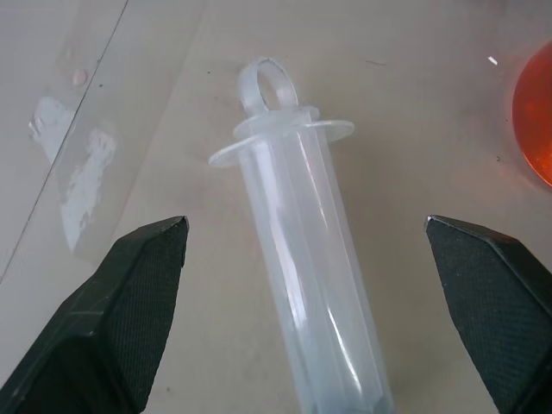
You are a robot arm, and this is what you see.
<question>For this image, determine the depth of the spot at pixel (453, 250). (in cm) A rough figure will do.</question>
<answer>Roughly 9 cm.</answer>
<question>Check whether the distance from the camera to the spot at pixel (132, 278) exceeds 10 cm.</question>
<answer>No.</answer>
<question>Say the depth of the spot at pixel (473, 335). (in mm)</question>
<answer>Roughly 77 mm.</answer>
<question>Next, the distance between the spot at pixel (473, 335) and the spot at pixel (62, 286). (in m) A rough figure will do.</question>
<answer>Roughly 0.15 m.</answer>
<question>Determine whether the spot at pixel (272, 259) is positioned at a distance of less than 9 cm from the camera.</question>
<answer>No.</answer>
